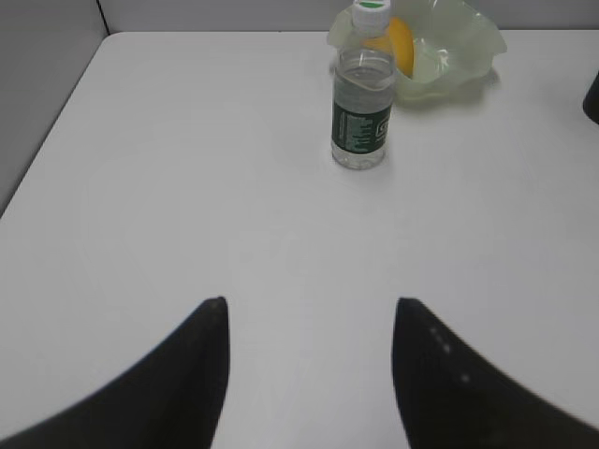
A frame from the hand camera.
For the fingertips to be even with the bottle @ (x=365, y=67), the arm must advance 33 cm.
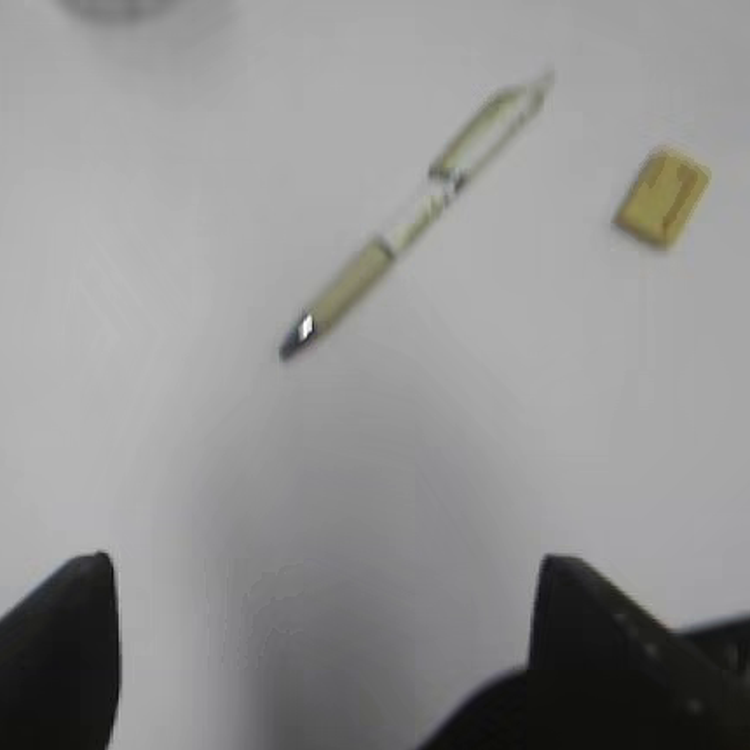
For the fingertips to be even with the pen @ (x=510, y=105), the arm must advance 22 cm.
